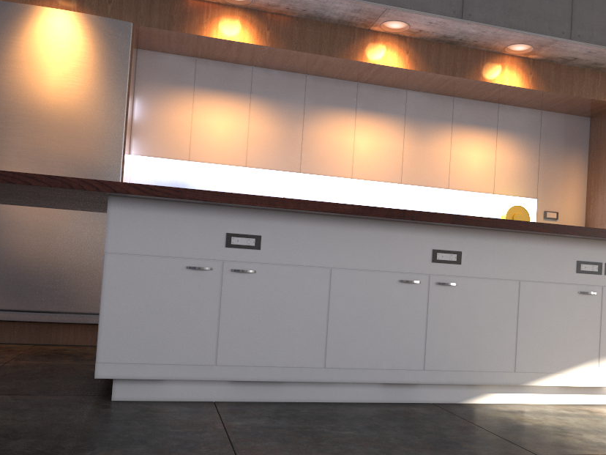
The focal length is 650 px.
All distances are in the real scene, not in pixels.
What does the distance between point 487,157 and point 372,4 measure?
6.81 ft

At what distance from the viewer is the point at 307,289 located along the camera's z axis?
10.2 ft

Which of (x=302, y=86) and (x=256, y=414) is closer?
(x=256, y=414)

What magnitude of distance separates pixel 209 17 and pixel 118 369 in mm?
3253

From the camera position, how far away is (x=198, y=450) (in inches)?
86.0

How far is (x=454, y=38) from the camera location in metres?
5.52

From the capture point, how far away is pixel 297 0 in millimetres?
5060

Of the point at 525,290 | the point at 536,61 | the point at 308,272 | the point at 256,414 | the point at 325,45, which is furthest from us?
the point at 536,61

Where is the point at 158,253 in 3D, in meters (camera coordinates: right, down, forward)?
(-0.65, 0.12, 2.96)

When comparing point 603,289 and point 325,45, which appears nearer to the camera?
point 603,289

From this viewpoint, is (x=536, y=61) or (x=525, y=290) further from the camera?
(x=536, y=61)

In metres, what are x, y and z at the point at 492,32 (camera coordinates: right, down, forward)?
(1.56, -1.60, 5.32)

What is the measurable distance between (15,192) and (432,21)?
351 centimetres

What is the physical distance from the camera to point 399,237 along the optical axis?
3214 millimetres

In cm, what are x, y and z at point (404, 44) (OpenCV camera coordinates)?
(87, -156, 557)

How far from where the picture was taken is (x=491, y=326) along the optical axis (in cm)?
329

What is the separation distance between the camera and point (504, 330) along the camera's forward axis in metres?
3.31

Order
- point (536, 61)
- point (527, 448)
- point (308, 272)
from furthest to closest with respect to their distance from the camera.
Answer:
point (536, 61)
point (308, 272)
point (527, 448)

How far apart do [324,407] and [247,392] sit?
0.37 meters

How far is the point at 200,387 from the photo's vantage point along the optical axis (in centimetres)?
302

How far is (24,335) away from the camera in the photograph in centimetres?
485

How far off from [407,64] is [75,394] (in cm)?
385

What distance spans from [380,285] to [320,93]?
3163 mm
